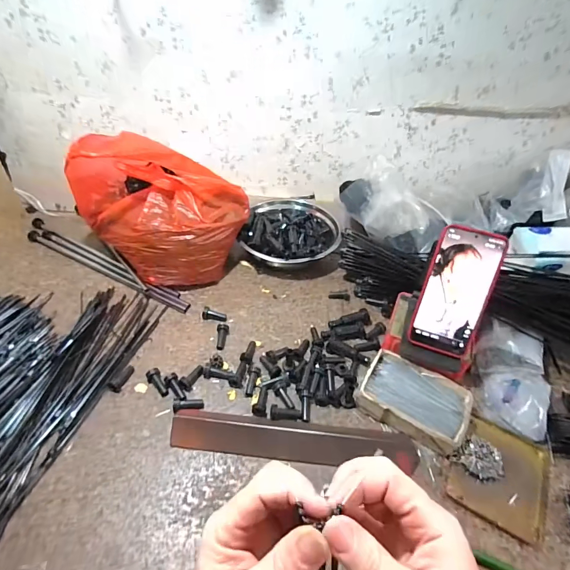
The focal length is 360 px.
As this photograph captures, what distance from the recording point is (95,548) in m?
0.360

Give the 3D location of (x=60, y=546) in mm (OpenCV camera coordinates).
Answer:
(-223, 260, 362)

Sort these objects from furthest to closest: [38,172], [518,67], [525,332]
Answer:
[38,172], [518,67], [525,332]

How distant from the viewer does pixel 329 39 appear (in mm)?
598

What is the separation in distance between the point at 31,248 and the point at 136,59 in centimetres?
39.1

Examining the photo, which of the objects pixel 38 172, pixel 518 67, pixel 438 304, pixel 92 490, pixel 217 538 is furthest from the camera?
pixel 38 172

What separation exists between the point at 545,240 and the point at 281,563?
2.183 feet

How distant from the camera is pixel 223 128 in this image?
708mm

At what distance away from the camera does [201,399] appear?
1.576ft

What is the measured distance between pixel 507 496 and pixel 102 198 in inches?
29.04

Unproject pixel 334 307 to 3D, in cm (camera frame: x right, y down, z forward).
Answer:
(8.5, 3.8, 62.4)

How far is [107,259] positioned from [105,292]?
0.314 feet

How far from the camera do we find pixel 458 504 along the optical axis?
1.343 ft

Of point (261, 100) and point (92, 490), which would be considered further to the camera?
point (261, 100)

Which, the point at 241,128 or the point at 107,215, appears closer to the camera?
the point at 107,215

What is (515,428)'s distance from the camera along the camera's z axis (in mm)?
475

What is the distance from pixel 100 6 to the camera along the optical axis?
0.576m

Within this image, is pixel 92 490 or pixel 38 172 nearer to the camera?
pixel 92 490

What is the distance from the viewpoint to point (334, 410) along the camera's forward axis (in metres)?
0.484

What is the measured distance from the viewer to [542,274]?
60.6 cm

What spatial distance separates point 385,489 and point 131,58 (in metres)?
0.735

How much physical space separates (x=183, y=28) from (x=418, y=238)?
1.758 feet

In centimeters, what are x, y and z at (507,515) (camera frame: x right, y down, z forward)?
(24.6, 25.5, 40.3)
